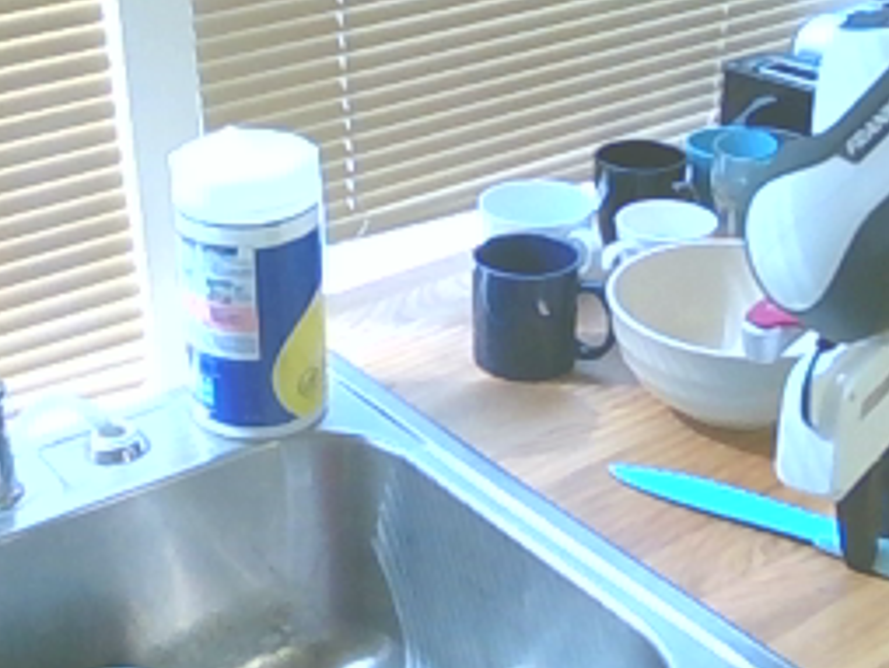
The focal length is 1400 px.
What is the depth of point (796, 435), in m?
0.76
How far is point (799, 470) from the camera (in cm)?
76.3
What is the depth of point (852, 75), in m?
0.73
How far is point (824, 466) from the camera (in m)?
0.75
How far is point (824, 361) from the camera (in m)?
0.75
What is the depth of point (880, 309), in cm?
63.3
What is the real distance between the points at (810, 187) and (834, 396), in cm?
15.9
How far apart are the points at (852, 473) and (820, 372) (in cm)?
6.8
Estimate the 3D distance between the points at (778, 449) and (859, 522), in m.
0.11
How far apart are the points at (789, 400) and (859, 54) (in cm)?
18.9
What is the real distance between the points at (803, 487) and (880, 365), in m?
0.08
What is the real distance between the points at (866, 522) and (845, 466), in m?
0.09
